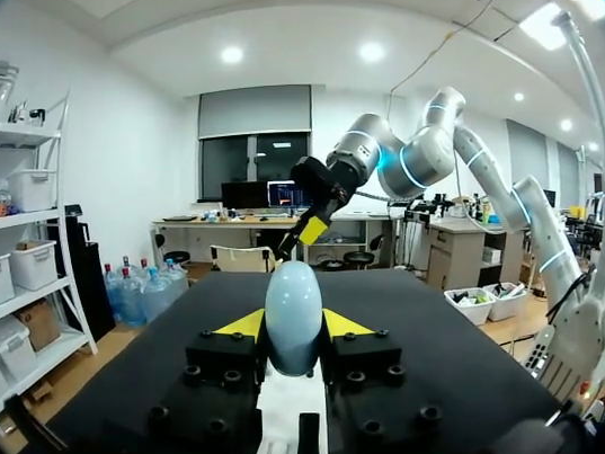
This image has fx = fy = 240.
Input: So how far away from us is the spot at 263,95 in this picture (m)?
Output: 2.85 m.
Input: The spot at 453,196 to the spot at 336,128, how far (m)?
Output: 1.84 m.
Input: Please report the distance between the lens and the spot at 336,128. [m]
Output: 2.89 m.
